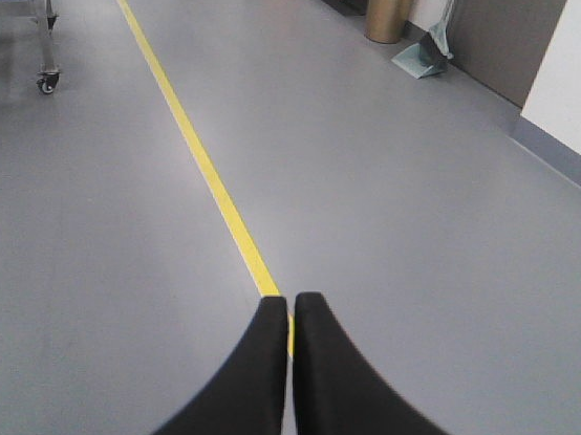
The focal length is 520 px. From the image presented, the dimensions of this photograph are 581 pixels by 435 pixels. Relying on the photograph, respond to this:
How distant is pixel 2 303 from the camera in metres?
1.390

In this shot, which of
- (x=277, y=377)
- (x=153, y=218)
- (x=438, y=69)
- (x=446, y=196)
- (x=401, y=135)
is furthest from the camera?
(x=438, y=69)

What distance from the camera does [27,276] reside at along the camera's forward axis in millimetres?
1255

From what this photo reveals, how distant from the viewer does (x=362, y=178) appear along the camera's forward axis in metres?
2.054

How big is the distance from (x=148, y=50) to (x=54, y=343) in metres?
1.812

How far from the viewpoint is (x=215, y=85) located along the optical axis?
2.305 m

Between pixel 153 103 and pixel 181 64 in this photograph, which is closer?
pixel 153 103

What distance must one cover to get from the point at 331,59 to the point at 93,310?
1922 millimetres

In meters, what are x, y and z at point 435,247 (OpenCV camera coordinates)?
(0.493, 0.103, 1.766)

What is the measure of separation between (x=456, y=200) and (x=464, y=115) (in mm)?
786

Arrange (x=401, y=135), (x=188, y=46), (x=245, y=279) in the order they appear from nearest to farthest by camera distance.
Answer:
1. (x=245, y=279)
2. (x=401, y=135)
3. (x=188, y=46)

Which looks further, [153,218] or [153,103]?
[153,103]

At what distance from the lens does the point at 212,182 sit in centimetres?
167.2

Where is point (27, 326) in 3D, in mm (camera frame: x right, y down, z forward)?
(-570, 236, 1142)

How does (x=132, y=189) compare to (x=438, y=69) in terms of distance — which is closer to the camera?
(x=132, y=189)

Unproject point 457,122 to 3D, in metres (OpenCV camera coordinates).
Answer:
(0.824, -0.471, 2.543)

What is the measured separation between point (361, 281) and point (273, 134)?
700 mm

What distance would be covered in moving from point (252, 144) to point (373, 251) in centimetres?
60.1

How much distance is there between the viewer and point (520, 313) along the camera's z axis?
1565 mm

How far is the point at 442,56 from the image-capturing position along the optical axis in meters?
2.949

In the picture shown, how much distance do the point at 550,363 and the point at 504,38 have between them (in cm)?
192.4

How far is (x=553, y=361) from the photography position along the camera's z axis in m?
1.437

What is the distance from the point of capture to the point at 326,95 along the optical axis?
2.288 m
